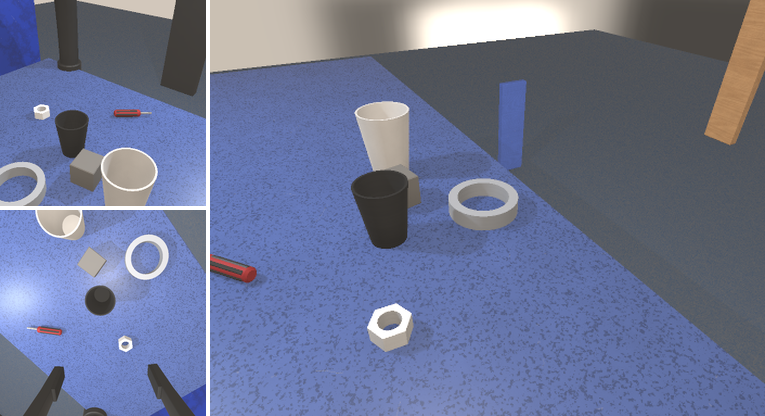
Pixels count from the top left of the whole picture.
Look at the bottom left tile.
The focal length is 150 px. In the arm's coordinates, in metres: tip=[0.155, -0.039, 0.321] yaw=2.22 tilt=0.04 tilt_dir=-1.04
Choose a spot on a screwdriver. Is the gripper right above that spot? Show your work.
Screwdriver: at (47, 330)
Where the gripper would land: (108, 295)
Gap right in the picture ≈ -0.178 m
Gap up in the picture ≈ -0.094 m
Picture right, in the arm's axes = (cos(yaw), sin(yaw)) = (cos(2.22), sin(2.22)) = (-0.605, 0.797)
Picture up, in the arm's axes = (-sin(yaw), cos(yaw)) = (-0.797, -0.605)
Move = gap right × picture right + gap up × picture up = -0.178 × (-0.605, 0.797) + (-0.094) × (-0.797, -0.605) = (0.183, -0.085) m
New position = tip + move = (0.155, -0.039) + (0.183, -0.085) = (0.338, -0.124) m
Length of the move = √(0.183² + (-0.085)²) = 0.202 m
Lined up (within 0.02 m)? 0.202 ≥ 0.02, so no
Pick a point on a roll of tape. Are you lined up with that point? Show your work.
Roll of tape: at (162, 253)
Where the gripper would land: (108, 295)
Gap right in the picture ≈ 0.132 m
Gap up in the picture ≈ 0.102 m
Picture right, in the arm's axes = (cos(yaw), sin(yaw)) = (cos(2.22), sin(2.22)) = (-0.605, 0.797)
Picture up, in the arm's axes = (-sin(yaw), cos(yaw)) = (-0.797, -0.605)
Move = gap right × picture right + gap up × picture up = 0.132 × (-0.605, 0.797) + 0.102 × (-0.797, -0.605) = (-0.161, 0.043) m
New position = tip + move = (0.155, -0.039) + (-0.161, 0.043) = (-0.006, 0.004) m
Length of the move = √((-0.161)² + 0.043²) = 0.167 m
Lined up (within 0.02 m)? 0.167 ≥ 0.02, so no
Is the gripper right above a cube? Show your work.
Cube: at (91, 262)
Where the gripper would land: (108, 295)
Gap right in the picture ≈ -0.037 m
Gap up in the picture ≈ 0.087 m
Picture right, in the arm's axes = (cos(yaw), sin(yaw)) = (cos(2.22), sin(2.22)) = (-0.605, 0.797)
Picture up, in the arm's axes = (-sin(yaw), cos(yaw)) = (-0.797, -0.605)
Move = gap right × picture right + gap up × picture up = -0.037 × (-0.605, 0.797) + 0.087 × (-0.797, -0.605) = (-0.047, -0.082) m
New position = tip + move = (0.155, -0.039) + (-0.047, -0.082) = (0.108, -0.121) m
Length of the move = √((-0.047)² + (-0.082)²) = 0.095 m
Lined up (within 0.02 m)? 0.095 ≥ 0.02, so no
